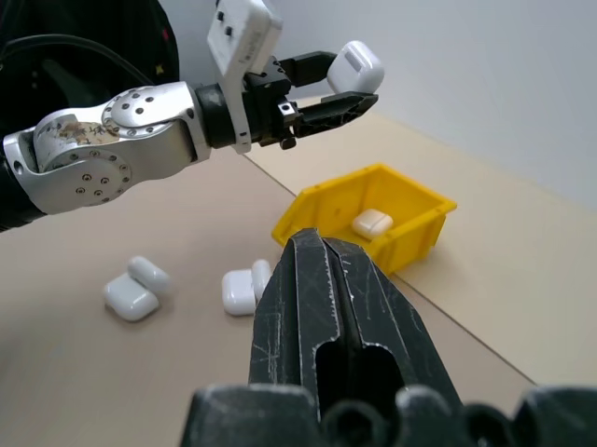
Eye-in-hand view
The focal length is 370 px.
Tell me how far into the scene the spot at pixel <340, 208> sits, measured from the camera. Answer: ~44.1 cm.
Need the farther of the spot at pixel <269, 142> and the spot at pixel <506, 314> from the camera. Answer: The spot at pixel <506, 314>.
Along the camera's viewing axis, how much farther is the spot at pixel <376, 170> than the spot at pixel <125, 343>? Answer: ~13.9 cm.
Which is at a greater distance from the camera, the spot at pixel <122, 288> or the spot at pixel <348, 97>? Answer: The spot at pixel <122, 288>.
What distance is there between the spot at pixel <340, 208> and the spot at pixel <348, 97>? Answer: ~17.2 cm.
